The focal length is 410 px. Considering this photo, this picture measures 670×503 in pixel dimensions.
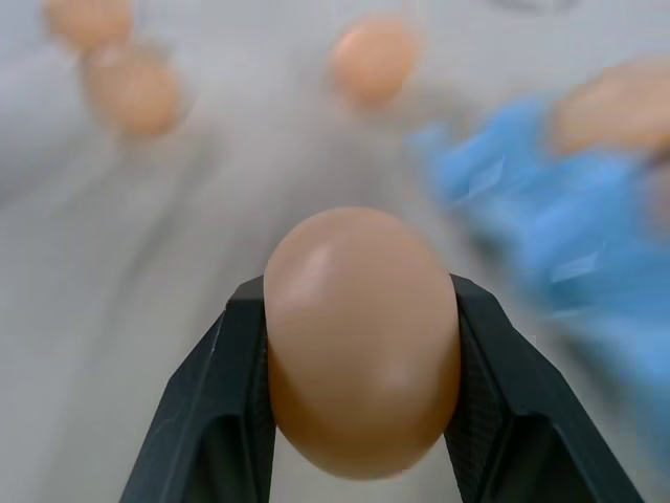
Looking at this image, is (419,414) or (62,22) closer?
(419,414)

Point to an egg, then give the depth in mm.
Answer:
[361,341], 65 mm

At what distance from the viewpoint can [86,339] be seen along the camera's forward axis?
0.453 ft

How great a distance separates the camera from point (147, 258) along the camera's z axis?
160 millimetres

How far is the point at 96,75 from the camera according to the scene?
0.638ft

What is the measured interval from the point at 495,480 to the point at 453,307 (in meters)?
0.03

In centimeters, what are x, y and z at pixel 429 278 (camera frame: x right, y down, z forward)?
(1.8, 0.5, 7.3)

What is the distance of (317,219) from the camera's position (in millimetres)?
80

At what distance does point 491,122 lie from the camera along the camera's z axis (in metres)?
0.17

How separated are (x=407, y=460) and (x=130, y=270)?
0.13 meters

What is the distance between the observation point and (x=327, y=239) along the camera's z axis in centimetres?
7.4

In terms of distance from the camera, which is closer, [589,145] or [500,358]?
[500,358]

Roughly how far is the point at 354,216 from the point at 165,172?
0.15 meters

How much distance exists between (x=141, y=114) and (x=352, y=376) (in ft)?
0.61

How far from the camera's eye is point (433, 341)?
68 millimetres

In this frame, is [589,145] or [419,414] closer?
[419,414]

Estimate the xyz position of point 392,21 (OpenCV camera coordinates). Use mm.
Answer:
(32, -119, 214)

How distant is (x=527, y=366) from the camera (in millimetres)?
61
